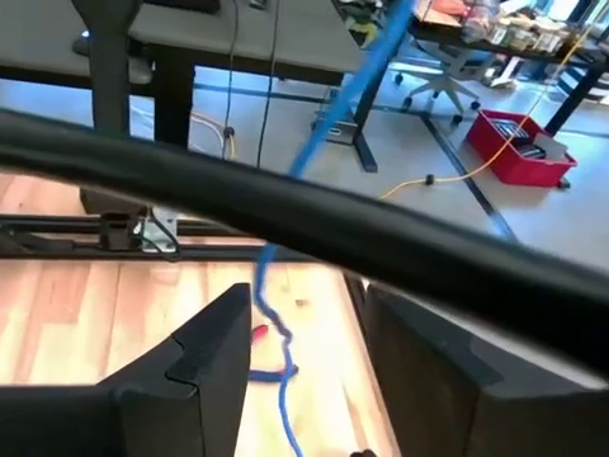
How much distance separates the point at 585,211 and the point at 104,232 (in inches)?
111.94

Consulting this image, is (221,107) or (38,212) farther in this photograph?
(221,107)

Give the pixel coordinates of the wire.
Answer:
(359,79)

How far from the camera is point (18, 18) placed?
2.507 ft

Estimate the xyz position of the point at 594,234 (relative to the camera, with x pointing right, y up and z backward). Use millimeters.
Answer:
(1644, -34, -2449)

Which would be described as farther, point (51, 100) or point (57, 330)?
point (51, 100)

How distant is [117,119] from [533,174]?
2.67 metres

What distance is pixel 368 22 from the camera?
2.61m

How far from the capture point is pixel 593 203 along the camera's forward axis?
269.9 cm

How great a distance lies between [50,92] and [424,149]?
2.22m

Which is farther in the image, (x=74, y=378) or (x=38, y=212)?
(x=38, y=212)

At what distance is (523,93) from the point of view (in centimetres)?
367.5

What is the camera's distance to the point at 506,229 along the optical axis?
228.6 centimetres

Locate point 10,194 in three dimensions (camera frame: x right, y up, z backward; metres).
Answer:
(-0.487, 0.056, -0.640)

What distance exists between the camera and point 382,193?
2239 mm

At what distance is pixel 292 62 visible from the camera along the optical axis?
766mm

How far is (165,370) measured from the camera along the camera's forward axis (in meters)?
0.06

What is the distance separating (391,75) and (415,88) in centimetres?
23.1
